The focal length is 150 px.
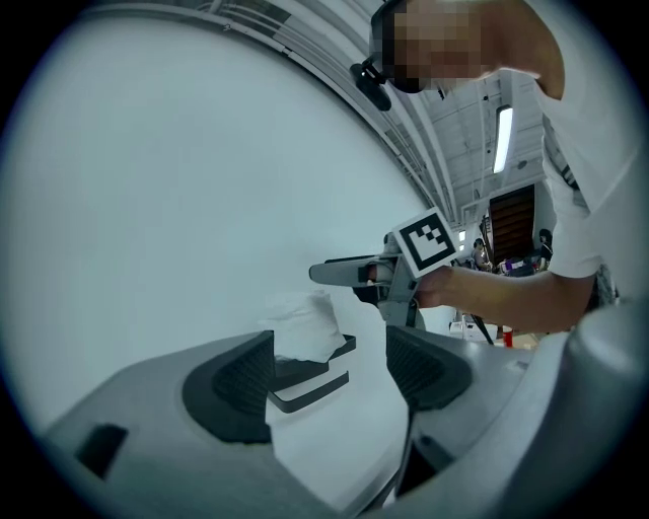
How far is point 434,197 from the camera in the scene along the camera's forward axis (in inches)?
81.01

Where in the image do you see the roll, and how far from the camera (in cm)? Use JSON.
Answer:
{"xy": [305, 325], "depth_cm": 21.8}

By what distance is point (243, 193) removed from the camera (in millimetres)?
277

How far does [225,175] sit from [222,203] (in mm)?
66

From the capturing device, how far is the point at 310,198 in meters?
0.404

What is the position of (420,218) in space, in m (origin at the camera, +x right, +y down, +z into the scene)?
(0.111, -0.047, 0.161)

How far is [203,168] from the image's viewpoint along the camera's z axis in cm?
22.4

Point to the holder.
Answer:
[309,390]

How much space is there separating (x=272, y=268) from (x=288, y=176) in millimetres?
246

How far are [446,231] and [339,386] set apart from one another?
0.311 m

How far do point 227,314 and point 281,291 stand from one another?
0.351 ft

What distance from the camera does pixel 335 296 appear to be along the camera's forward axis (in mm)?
384

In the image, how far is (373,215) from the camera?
2.129ft

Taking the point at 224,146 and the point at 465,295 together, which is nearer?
the point at 465,295

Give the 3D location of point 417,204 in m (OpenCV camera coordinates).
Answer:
(1.049, -0.624, 1.555)

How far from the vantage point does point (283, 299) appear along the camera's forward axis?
288 millimetres

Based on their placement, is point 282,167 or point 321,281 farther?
point 282,167

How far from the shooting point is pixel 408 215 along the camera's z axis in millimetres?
1102

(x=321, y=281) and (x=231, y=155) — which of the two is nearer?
(x=321, y=281)
